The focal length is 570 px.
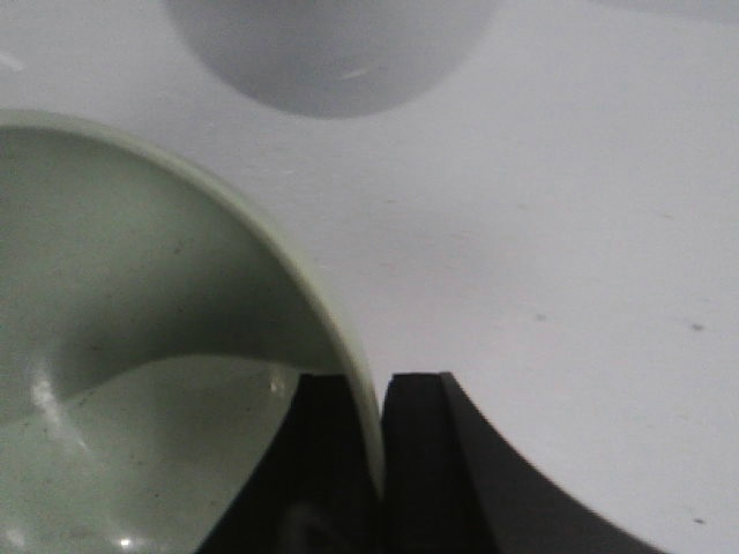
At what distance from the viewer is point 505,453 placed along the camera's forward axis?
0.09m

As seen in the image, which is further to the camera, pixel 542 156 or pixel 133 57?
pixel 133 57

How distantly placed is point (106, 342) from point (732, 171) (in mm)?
264

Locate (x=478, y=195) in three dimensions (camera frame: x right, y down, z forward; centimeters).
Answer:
(5.3, -3.2, 26.5)

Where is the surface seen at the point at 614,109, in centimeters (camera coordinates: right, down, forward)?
(11.5, -7.1, 26.5)

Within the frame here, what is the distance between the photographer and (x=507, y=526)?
70 millimetres

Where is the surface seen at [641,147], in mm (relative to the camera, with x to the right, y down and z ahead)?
(126, -53, 262)

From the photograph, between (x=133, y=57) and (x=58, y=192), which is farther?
(x=133, y=57)

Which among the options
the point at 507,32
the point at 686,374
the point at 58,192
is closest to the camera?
the point at 58,192

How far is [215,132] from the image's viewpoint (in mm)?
278

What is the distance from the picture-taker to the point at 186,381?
0.514 feet

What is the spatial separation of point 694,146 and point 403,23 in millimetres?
146

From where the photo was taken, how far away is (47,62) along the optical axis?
288mm

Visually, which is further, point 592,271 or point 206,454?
point 592,271

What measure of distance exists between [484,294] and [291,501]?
19.4cm

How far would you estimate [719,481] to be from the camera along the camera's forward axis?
0.807 ft

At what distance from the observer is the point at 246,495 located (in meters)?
0.08

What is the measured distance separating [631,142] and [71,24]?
0.28 m

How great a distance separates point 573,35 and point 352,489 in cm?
25.5

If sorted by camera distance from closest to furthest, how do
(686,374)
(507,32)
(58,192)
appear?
(58,192) < (686,374) < (507,32)

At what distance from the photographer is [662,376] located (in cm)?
25.1

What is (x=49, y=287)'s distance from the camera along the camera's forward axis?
0.492 ft

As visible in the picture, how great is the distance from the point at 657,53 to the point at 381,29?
0.423ft
